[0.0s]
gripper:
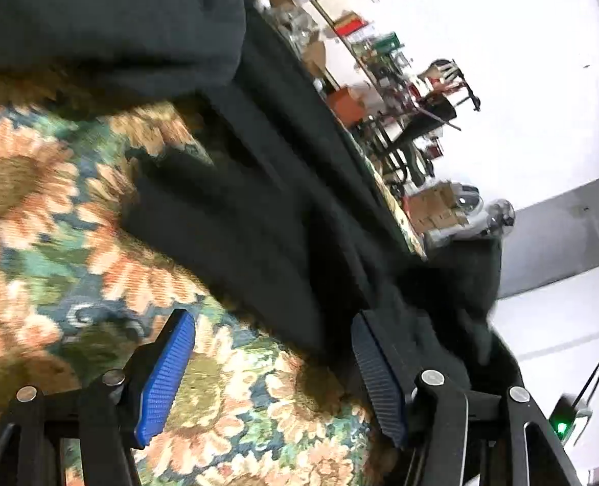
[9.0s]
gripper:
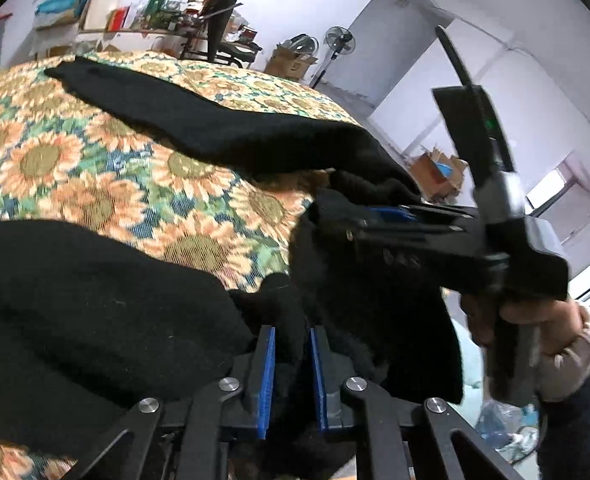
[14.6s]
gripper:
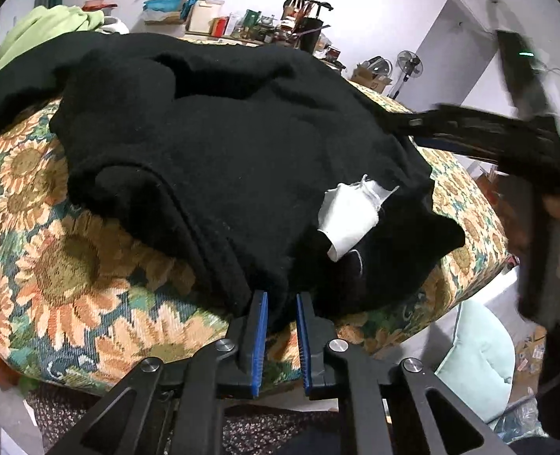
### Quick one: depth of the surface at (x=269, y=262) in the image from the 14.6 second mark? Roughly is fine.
11 centimetres

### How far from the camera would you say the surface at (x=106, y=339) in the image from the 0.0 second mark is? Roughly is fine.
8 centimetres

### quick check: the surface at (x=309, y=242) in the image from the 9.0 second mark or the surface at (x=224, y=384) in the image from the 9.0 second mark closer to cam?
the surface at (x=224, y=384) in the image from the 9.0 second mark

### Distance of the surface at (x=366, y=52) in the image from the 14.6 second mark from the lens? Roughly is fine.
211 centimetres

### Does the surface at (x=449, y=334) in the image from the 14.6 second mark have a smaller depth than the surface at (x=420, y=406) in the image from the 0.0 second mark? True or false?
false

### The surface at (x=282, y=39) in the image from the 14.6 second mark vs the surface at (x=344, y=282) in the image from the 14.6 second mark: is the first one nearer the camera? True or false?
false

